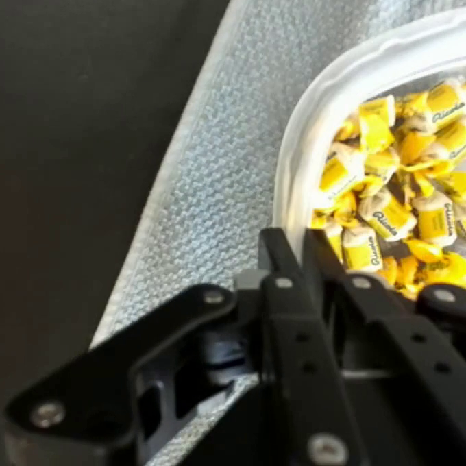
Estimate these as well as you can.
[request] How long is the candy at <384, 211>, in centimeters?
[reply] ~2 cm.
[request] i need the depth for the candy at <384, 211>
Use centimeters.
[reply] ~20 cm.
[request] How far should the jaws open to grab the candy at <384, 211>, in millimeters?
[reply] ~16 mm.
